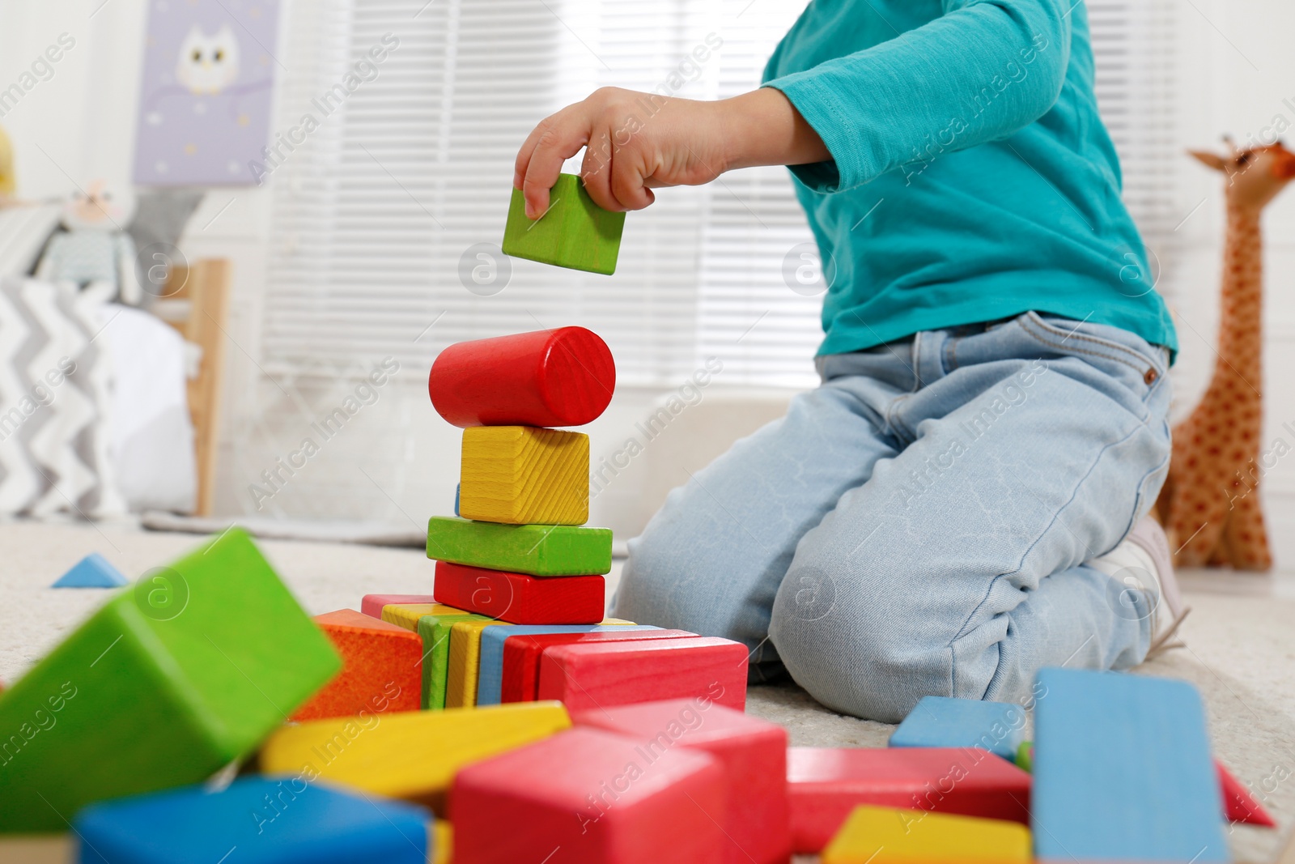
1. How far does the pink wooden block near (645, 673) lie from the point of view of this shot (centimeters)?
32.4 centimeters
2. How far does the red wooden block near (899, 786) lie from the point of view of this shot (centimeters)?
26.9 centimeters
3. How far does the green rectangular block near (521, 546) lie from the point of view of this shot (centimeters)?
35.4 centimeters
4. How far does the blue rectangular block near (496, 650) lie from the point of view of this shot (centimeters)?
33.1 centimeters
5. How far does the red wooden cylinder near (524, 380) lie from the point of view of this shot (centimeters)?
34.8 centimeters
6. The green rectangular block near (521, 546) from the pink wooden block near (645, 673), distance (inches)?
2.1 inches
